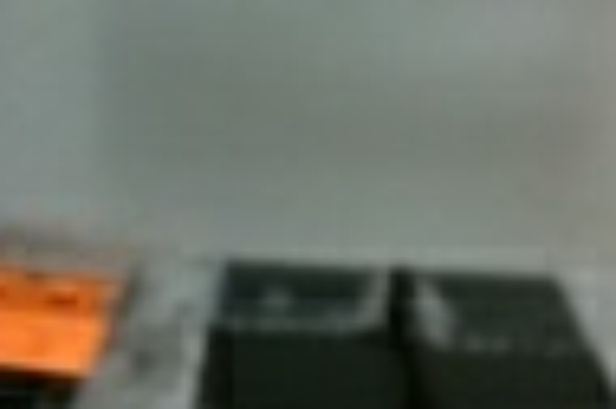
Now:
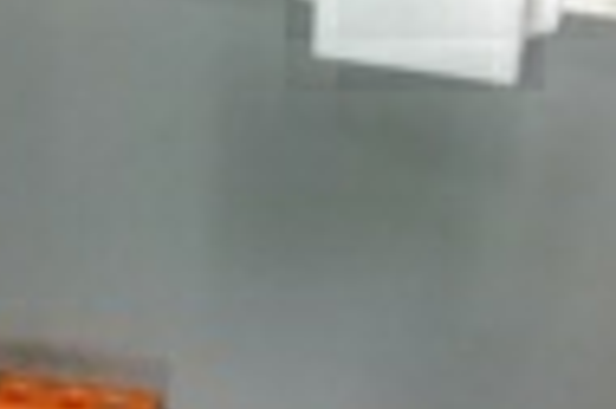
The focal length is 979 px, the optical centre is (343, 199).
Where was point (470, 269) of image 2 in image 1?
[577, 122]
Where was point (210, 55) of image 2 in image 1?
out of view
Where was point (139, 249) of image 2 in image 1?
[138, 102]
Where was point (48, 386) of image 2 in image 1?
[30, 277]
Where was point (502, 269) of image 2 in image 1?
out of view
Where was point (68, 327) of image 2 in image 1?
[51, 204]
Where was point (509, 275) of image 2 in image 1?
out of view
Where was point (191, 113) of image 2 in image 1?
out of view
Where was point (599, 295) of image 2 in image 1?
out of view
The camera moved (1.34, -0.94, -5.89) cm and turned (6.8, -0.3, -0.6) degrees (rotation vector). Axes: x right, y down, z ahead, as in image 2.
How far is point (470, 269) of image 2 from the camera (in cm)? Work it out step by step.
Same point in image 1: (577, 122)
Lens distortion: small
With the camera's turn undone = (577, 122) rotated by (-6.8, 0.3, 0.6) degrees = (582, 241)
Disparity in x = 582 - 470 = 112 px
Pixels from centre = 582 - 343 = 239 px
Depth = (focal length · move right - pixels from centre · move ahead) / disparity = (979 · 1.34 - 239 · (-5.89)) / 112 = (1311.86 - (-1407.71)) / 112 = 2719.57 / 112 = 24.3 cm
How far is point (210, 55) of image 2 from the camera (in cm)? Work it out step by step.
Same point in image 1: out of view, so can't triangulate
Depth by eye ≈ 23.3 cm
